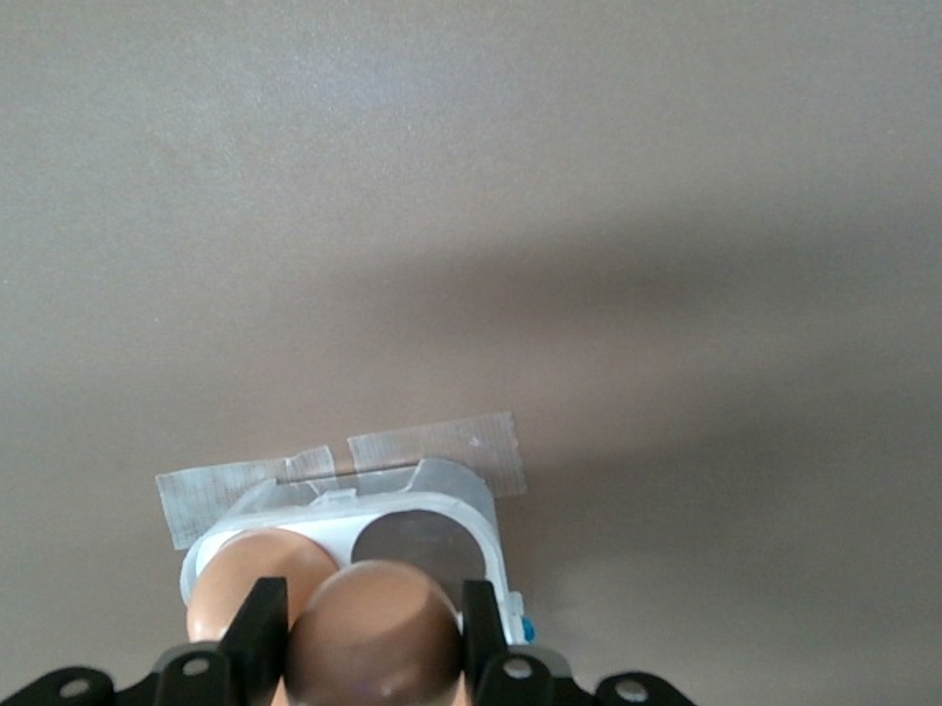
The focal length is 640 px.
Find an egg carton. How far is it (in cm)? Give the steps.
Pixel: (424, 515)
Opposite edges: (221, 519), (500, 554)
Span in the image = √((500 − 221)² + (554 − 519)²) = 281 px
Real span ≈ 8.9 cm
Depth = focal length × real span / span in the image = 640 × 8.9 / 281 = 20.3 cm
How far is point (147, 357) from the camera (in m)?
0.22
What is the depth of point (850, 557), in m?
0.21
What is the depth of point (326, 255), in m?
0.20
